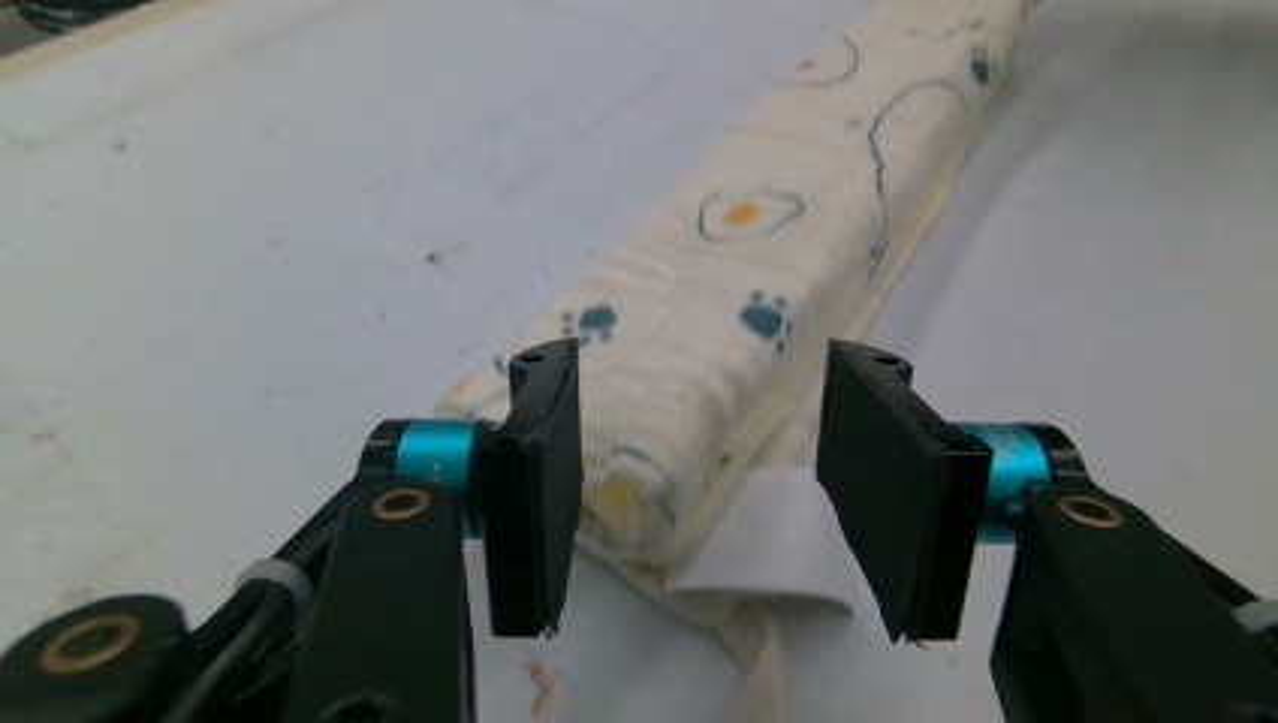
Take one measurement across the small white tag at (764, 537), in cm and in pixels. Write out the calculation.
Real span: about 2.8 cm
Edge pixels: (759, 591), (772, 472)
Apparent span = sqrt((772 - 759)^2 + (591 - 472)^2) = 120 px
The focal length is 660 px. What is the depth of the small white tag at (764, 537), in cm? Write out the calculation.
Depth = focal length * real span / apparent span = 660 * 2.8 / 120 = 15.4 cm
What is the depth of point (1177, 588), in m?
0.058
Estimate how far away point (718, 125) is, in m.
0.275
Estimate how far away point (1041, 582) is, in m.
0.064
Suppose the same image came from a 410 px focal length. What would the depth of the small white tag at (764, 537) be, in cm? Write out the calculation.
Depth = focal length * real span / apparent span = 410 * 2.8 / 120 = 9.6 cm
